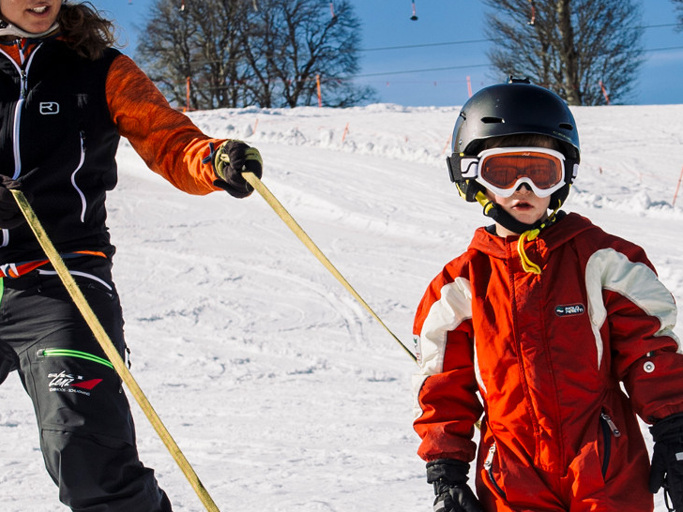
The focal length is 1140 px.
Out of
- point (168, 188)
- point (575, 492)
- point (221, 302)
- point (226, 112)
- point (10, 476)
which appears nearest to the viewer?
point (575, 492)

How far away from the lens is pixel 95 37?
3247 millimetres

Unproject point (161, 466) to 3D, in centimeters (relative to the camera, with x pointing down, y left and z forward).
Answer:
(107, 91, 569)

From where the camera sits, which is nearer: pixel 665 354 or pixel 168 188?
pixel 665 354

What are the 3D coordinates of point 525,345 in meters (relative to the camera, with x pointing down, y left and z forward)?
(0.20, -0.40, 2.48)

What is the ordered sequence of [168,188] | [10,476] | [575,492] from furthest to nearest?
[168,188] → [10,476] → [575,492]

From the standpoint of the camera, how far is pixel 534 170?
262 centimetres

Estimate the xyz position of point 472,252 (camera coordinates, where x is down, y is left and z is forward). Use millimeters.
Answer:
(-6, -295, 2611)

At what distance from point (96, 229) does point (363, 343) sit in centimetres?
637

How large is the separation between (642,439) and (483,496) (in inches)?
14.1

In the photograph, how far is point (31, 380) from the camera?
9.46 feet

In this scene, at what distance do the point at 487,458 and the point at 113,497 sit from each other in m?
0.94

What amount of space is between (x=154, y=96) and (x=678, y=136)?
17.4 metres

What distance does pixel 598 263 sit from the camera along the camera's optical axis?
2524 millimetres

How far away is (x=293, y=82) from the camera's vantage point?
4494 centimetres

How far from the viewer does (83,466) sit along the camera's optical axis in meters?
2.76

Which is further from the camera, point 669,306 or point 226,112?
point 226,112

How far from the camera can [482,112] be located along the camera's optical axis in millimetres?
2674

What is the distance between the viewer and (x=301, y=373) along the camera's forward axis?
27.6ft

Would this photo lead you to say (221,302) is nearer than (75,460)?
No

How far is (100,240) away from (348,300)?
7636 mm

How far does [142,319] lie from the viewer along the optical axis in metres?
10.1

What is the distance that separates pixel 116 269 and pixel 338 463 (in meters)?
6.28
